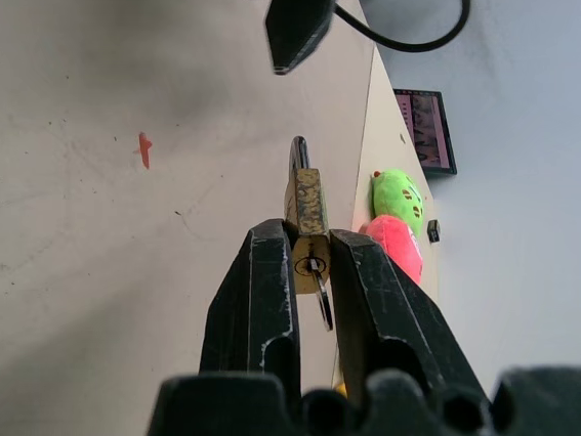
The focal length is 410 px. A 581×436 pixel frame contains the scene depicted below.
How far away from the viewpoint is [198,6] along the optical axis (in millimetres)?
244

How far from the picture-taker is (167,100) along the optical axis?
206 mm

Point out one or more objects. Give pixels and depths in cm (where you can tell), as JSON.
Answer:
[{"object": "brass padlock", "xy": [309, 209], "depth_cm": 10.6}, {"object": "key", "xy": [323, 306]}]

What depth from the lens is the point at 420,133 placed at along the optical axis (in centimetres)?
90.6

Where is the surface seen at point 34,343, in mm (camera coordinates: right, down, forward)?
(-83, 41, 128)

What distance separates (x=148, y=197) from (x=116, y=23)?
0.083 meters

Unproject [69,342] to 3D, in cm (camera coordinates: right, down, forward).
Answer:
(-7.7, 4.4, 13.9)

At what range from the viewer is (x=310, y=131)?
0.354 metres

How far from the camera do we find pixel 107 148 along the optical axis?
0.168 m

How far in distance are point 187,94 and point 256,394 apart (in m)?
0.198

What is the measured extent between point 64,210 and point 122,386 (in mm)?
71

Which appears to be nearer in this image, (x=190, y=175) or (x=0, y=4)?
(x=0, y=4)

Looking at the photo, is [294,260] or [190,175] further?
[190,175]

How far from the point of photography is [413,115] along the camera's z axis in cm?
94.5

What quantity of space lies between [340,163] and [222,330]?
13.77 inches

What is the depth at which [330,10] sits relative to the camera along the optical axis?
0.173m

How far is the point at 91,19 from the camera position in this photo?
0.172 metres

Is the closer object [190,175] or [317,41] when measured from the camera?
[317,41]
